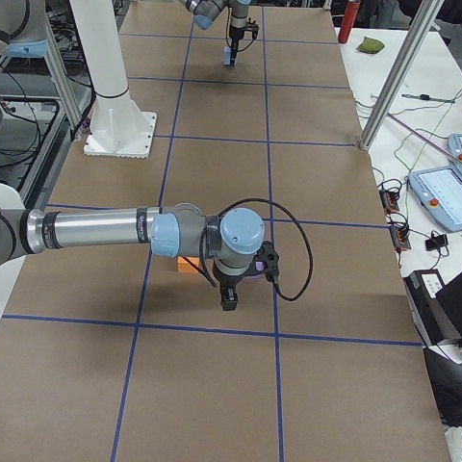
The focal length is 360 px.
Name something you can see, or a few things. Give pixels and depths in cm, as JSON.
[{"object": "red bottle", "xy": [349, 14], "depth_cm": 196.7}, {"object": "aluminium frame post", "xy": [402, 75], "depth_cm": 115.1}, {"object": "green bean bag", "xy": [370, 45], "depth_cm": 203.5}, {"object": "white labelled black box", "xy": [423, 288], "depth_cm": 113.0}]
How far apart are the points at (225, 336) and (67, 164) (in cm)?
89.2
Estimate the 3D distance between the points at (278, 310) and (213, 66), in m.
1.29
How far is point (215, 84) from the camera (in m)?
1.70
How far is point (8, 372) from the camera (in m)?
0.94
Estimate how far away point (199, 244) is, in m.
0.60
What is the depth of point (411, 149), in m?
1.58
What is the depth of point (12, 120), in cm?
261.1
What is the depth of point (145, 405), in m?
0.90
